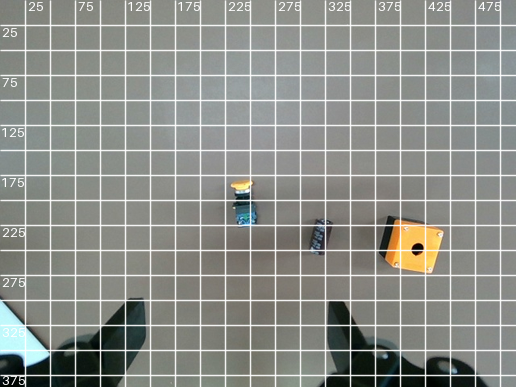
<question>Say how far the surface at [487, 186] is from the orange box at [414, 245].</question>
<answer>18.7 centimeters.</answer>
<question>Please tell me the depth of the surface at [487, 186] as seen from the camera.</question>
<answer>56.7 centimeters.</answer>
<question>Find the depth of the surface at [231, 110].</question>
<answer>54.5 centimeters.</answer>
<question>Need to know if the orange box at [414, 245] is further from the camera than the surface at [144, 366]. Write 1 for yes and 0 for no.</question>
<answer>0</answer>
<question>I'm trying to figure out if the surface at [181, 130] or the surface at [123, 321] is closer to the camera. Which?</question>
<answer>The surface at [123, 321].</answer>
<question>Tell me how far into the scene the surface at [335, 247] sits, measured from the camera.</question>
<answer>58.8 centimeters.</answer>
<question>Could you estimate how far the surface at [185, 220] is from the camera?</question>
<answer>58.0 centimeters.</answer>
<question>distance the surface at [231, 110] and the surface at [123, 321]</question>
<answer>46.4 centimeters.</answer>
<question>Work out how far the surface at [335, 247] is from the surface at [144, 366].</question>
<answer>45.7 centimeters.</answer>
